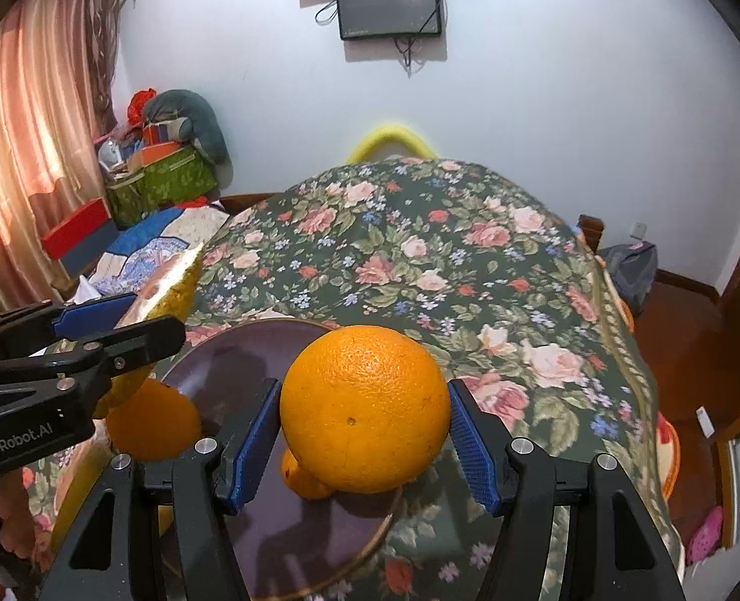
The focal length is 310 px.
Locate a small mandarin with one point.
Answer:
[303,473]

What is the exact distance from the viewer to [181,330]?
0.396 feet

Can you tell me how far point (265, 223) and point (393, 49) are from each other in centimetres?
100.1

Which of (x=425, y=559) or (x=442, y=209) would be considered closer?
(x=425, y=559)

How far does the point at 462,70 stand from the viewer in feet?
3.000

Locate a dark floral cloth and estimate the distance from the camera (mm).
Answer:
[420,259], 384 mm

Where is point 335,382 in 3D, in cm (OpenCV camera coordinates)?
(-1.1, 2.6, 9.6)

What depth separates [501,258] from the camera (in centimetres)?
35.0

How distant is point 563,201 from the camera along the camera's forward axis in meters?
1.140

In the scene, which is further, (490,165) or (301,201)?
(490,165)

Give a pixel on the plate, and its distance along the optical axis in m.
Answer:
(251,358), 0.211 m

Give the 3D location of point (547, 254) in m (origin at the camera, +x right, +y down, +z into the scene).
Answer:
(0.236, -0.062, 0.359)

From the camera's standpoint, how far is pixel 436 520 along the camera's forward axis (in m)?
0.130

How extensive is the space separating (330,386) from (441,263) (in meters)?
0.306

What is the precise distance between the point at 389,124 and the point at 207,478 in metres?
1.347

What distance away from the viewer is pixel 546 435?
16.2 cm

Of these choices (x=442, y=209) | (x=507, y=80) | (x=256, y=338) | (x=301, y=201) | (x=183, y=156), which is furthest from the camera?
(x=183, y=156)

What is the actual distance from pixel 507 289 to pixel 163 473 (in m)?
0.321

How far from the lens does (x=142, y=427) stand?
0.418 ft

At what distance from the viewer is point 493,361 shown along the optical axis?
0.755ft
